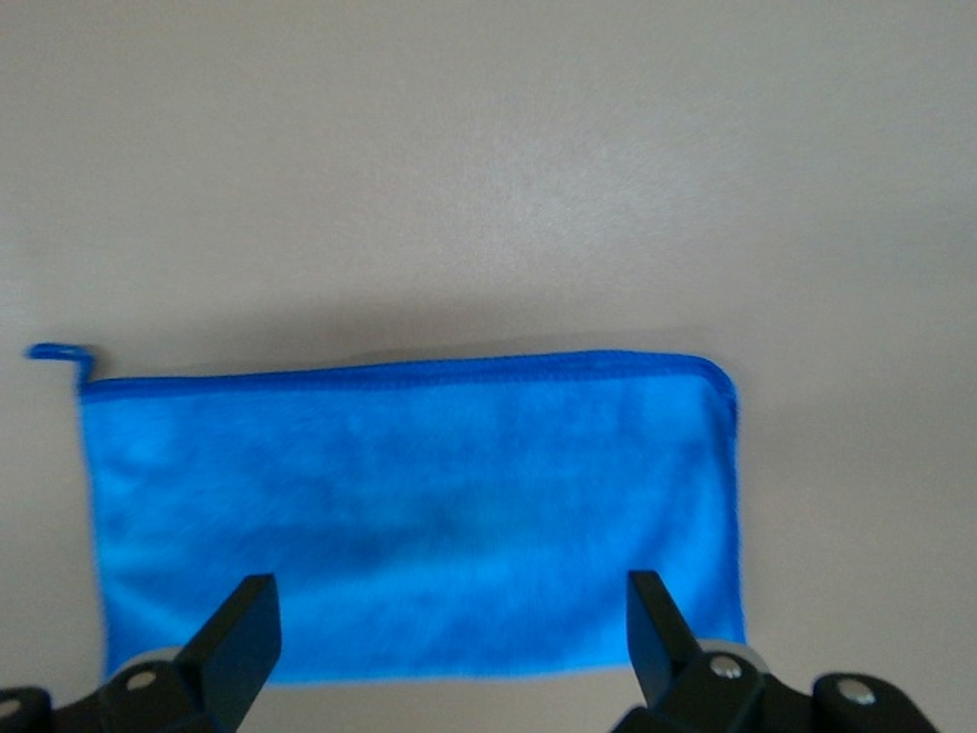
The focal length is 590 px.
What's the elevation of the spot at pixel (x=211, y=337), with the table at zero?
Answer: Approx. 0 mm.
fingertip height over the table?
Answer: Approx. 106 mm.
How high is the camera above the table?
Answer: Approx. 259 mm.
